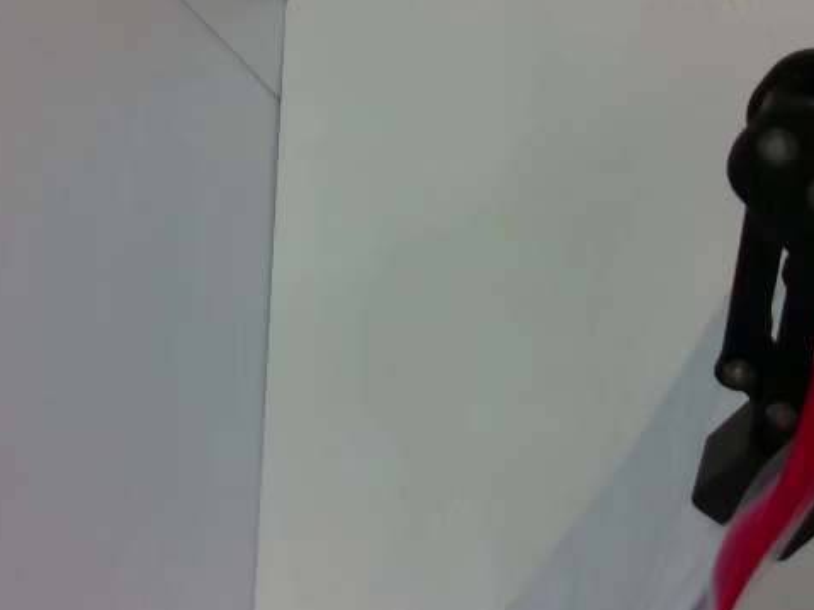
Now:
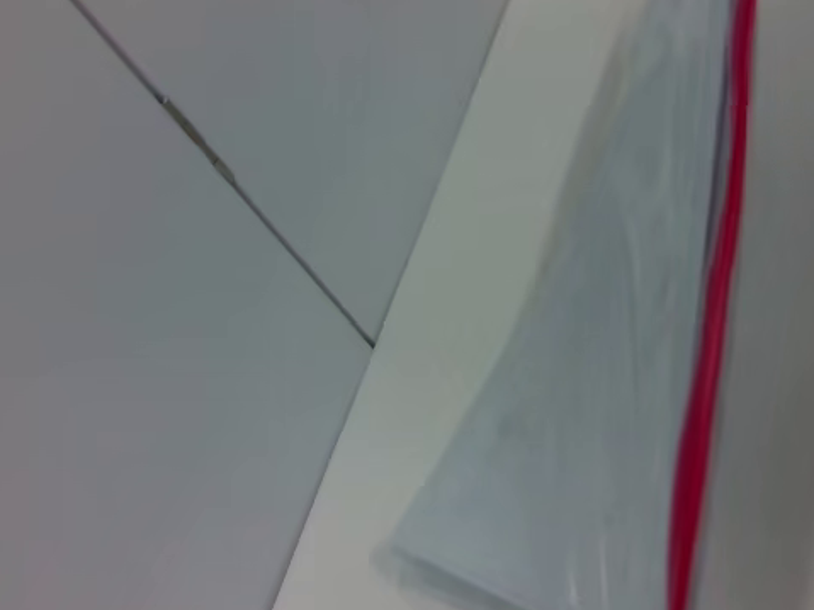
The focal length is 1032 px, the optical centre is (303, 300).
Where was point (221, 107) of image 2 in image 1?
out of view
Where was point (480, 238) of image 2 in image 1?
[321, 589]
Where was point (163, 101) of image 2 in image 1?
out of view
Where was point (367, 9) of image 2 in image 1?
[127, 393]
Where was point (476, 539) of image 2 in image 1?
out of view
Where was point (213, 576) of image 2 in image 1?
out of view
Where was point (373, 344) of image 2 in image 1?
out of view
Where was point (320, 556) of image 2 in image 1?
out of view
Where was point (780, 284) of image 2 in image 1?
[641, 607]
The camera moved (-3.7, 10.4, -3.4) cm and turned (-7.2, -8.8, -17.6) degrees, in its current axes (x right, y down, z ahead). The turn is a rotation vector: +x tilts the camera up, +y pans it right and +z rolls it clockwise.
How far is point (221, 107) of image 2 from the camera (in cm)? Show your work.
In image 1: out of view, so can't triangulate
Depth ~ 40.3 cm
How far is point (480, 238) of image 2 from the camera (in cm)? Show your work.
In image 1: (321, 589)
Lens distortion: small
With the camera's turn undone = (321, 589) rotated by (7.2, 8.8, 17.6) degrees = (409, 473)
Disparity in y = 473 - 238 = 235 px
Pixels from centre = 473 - 300 = 173 px
Depth = (focal length * move down - pixels from centre * move ahead) / disparity = (1032 * 10.4 - 173 * (-3.4)) / 235 = (10732.8 - (-588.2)) / 235 = 11321 / 235 = 48.2 cm
